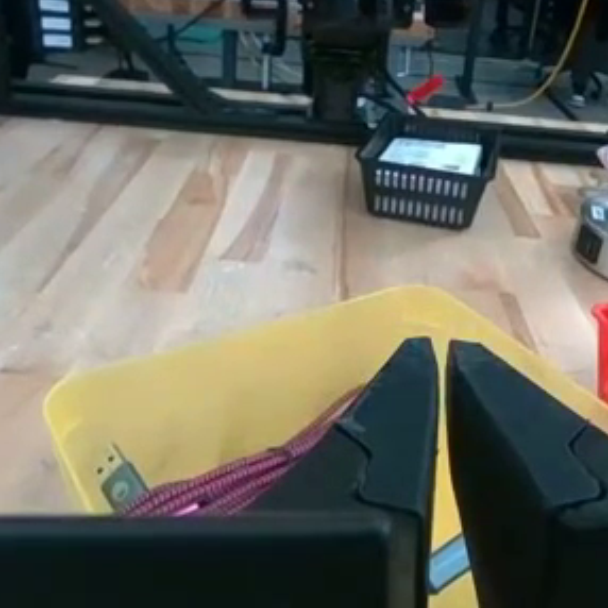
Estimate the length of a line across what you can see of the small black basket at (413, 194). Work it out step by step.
Actual span: about 10.6 cm
Opposite edges: (357, 157), (487, 181)
Span in the image = sqrt((487 - 357)^2 + (181 - 157)^2) = 132 px
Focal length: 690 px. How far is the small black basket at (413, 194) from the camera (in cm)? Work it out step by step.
Distance from the camera = focal length * actual span / span in the image = 690 * 10.6 / 132 = 55.4 cm
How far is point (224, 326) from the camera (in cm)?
41.9
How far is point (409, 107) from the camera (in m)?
0.748
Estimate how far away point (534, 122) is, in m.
0.862
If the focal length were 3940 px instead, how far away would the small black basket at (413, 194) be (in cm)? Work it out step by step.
Distance from the camera = focal length * actual span / span in the image = 3940 * 10.6 / 132 = 316.4 cm
